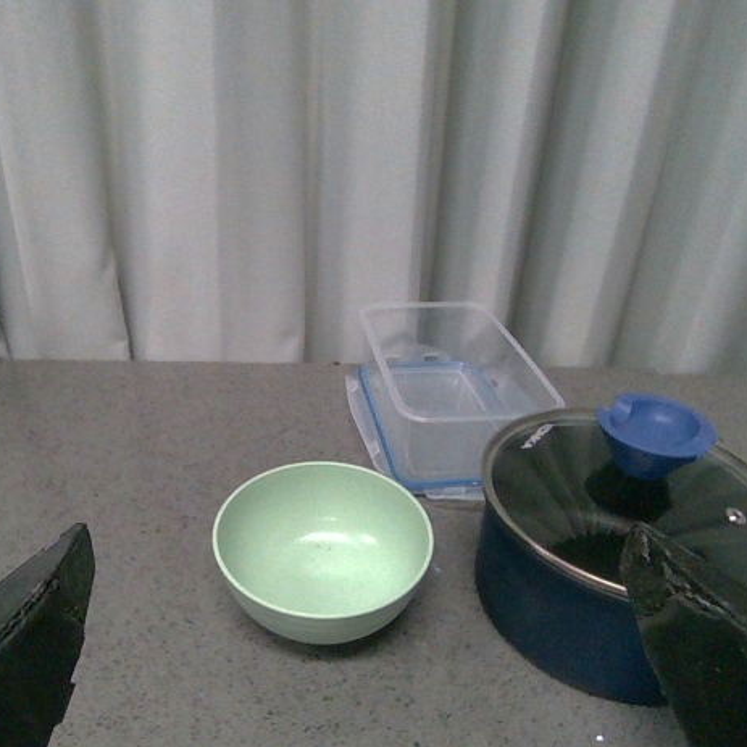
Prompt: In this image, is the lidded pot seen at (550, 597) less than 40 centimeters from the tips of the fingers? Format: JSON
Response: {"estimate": true}

